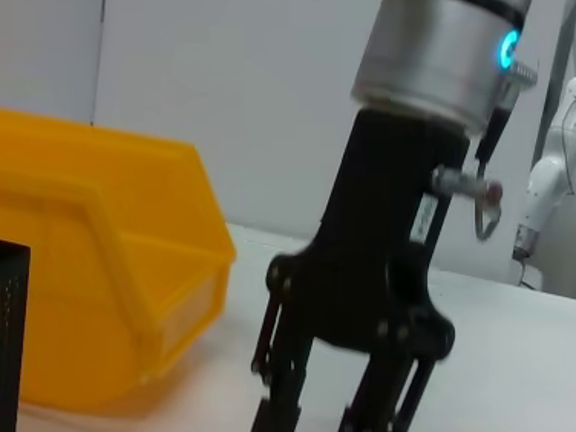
Estimate the camera's range to point (x=553, y=267).
(A) 290.0 cm
(B) 819.3 cm
(C) 172.5 cm
(D) 487.4 cm
Answer:
A
Tell me if point (x=176, y=37) is beyond 150 cm from the camera.
(A) No
(B) Yes
Answer:
A
Camera-wise, point (x=108, y=221) or point (x=199, y=106), which is closer?
(A) point (x=199, y=106)
(B) point (x=108, y=221)
Answer:
B
